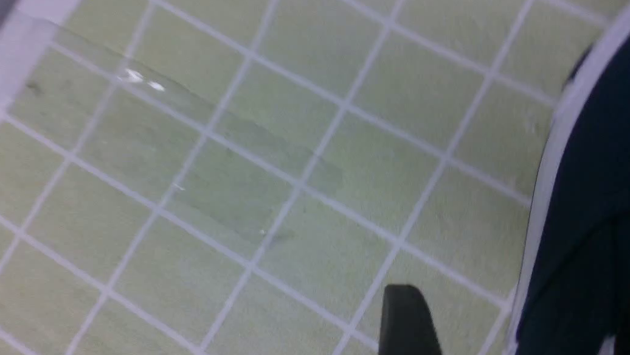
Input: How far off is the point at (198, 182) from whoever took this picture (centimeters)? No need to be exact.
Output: It's roughly 24 cm from the lens.
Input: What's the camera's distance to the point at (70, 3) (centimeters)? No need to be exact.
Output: Estimated at 26 cm.
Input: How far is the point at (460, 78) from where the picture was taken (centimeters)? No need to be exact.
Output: It's about 24 cm away.
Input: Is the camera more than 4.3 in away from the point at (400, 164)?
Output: yes
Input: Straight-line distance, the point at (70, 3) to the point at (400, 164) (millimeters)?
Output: About 172 mm.
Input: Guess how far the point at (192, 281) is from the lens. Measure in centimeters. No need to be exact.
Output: Somewhere near 23 cm.
